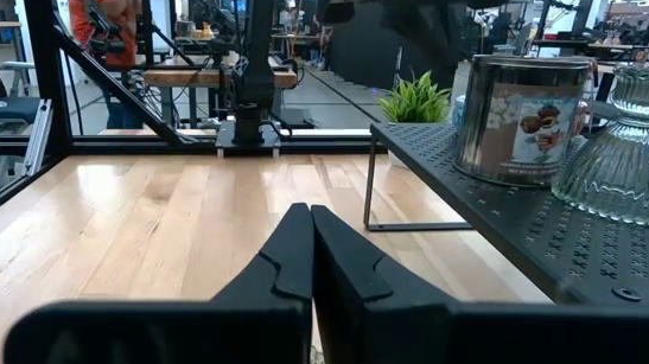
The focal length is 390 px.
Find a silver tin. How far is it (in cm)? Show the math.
Pixel: (523, 89)
Edges: (508, 183), (532, 58)
Size in the image = sqrt((532 - 508)**2 + (183 - 58)**2) = 127 px
Physical size ~ 9.0 cm
Distance = focal length * physical size / size in the image = 390 * 9.0 / 127 = 27.6 cm
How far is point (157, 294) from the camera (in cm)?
36.9
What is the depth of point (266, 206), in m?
0.55
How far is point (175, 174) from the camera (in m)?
0.66
